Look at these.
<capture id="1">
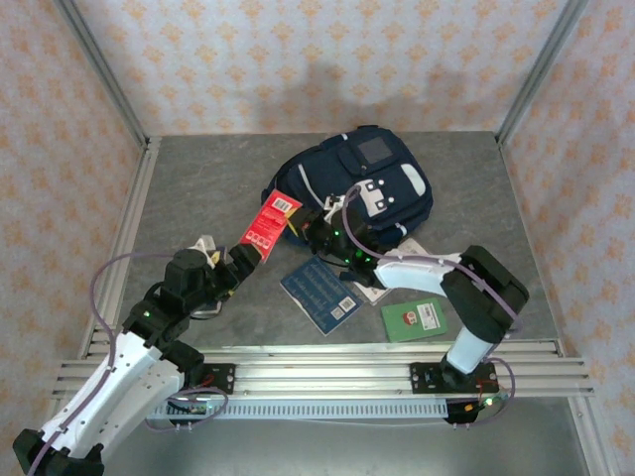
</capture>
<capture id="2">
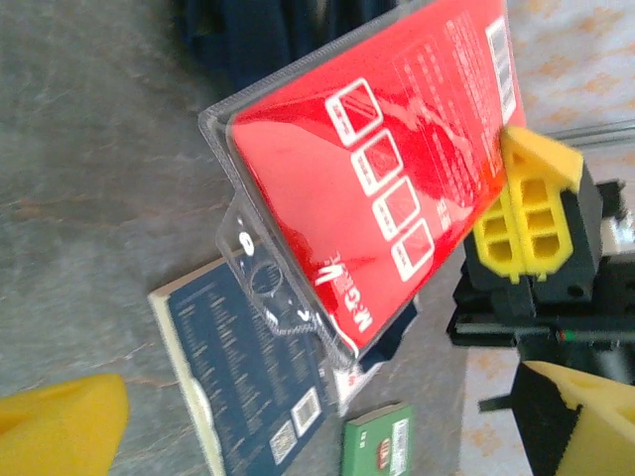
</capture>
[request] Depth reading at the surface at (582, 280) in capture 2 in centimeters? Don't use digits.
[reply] sixteen centimetres
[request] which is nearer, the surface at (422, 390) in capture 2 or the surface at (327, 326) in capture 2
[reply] the surface at (327, 326) in capture 2
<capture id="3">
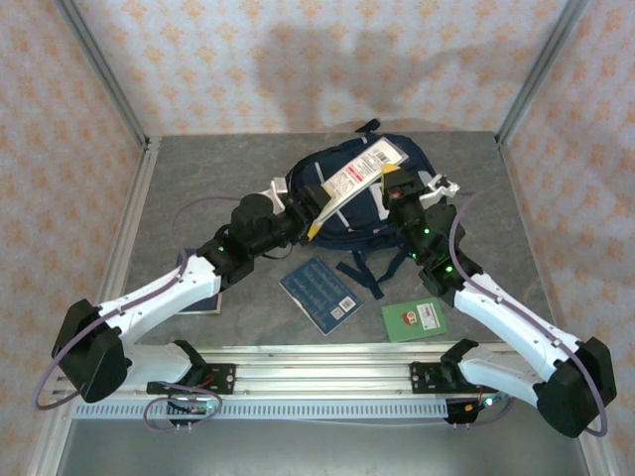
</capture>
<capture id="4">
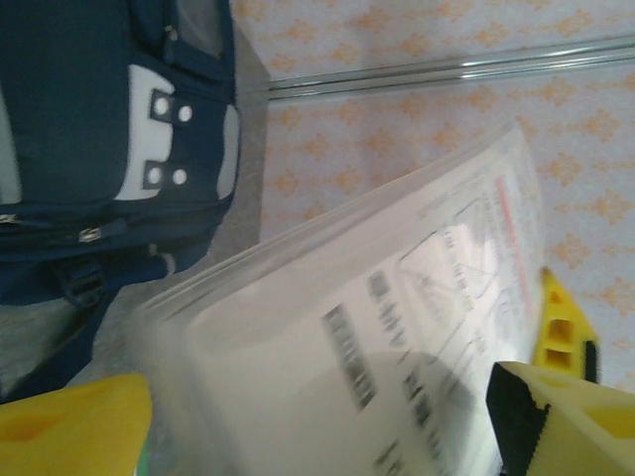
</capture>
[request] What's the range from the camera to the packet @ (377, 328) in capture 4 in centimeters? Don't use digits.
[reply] nine centimetres
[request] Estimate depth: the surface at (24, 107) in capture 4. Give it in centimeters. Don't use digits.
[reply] twenty-two centimetres
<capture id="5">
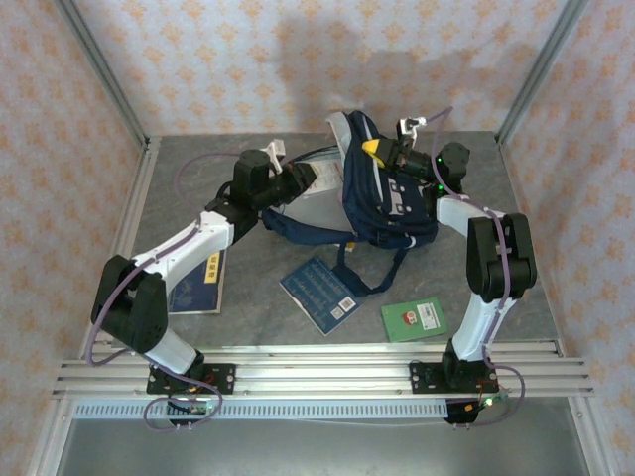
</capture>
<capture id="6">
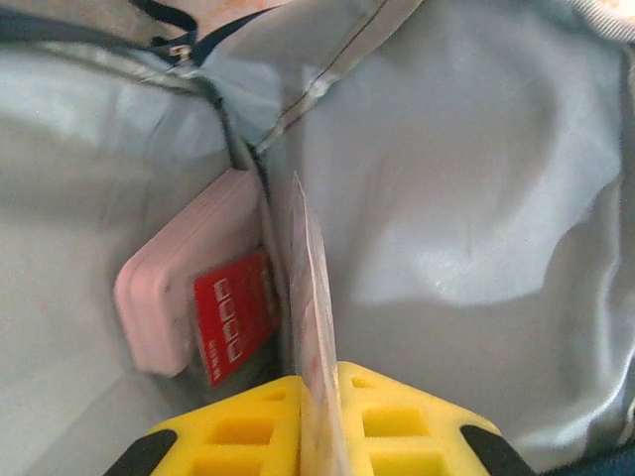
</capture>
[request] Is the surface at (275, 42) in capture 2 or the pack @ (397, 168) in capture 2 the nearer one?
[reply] the pack @ (397, 168) in capture 2
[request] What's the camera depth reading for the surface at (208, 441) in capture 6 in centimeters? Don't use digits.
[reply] six centimetres
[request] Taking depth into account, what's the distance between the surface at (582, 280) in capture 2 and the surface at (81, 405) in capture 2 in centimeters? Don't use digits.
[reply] eighteen centimetres
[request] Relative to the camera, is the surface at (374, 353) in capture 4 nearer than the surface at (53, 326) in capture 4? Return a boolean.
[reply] true
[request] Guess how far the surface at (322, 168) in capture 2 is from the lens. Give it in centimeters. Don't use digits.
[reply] eleven centimetres
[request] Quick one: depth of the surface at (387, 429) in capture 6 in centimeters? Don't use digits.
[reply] seven centimetres
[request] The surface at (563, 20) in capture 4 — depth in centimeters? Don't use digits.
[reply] sixty-one centimetres
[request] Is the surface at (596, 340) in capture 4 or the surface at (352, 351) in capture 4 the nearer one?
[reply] the surface at (352, 351) in capture 4
